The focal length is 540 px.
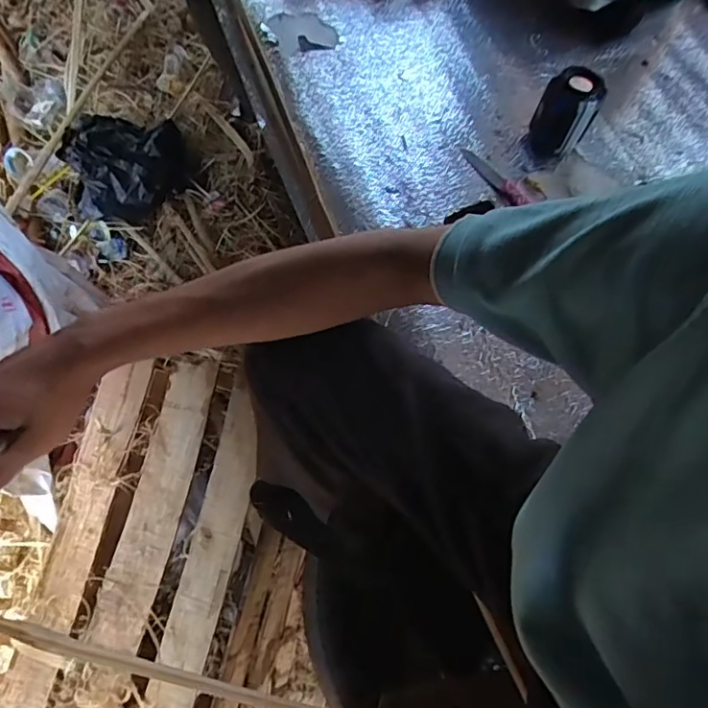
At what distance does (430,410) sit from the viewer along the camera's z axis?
455 mm

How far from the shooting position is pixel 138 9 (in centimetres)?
167.4

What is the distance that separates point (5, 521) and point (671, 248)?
1354 mm

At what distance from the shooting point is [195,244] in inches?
55.34

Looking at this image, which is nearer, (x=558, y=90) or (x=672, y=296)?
(x=672, y=296)

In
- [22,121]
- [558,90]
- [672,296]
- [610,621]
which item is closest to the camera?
[672,296]

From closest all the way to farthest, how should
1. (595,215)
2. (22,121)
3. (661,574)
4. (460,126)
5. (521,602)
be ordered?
(595,215)
(661,574)
(521,602)
(460,126)
(22,121)

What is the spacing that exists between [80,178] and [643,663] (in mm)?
1541

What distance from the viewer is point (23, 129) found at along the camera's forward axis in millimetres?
1556

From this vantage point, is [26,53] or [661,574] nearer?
[661,574]

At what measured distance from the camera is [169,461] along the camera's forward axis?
0.876 m

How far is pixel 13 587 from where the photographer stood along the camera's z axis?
113.4 cm

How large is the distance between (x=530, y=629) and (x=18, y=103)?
1853mm

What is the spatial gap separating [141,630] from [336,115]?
845 millimetres

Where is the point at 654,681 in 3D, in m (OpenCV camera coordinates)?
(0.181, 0.197, 0.325)

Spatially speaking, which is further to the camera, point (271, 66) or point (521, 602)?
point (271, 66)

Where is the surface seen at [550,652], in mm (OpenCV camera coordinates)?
(150, 229, 413)

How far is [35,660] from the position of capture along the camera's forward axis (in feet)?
2.665

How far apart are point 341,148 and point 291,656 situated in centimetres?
91.2

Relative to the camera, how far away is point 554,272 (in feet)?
0.951

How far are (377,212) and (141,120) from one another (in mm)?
1080

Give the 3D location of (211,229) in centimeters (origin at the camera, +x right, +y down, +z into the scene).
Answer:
(-37.2, -32.5, 141.1)

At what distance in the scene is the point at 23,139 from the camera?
1542mm
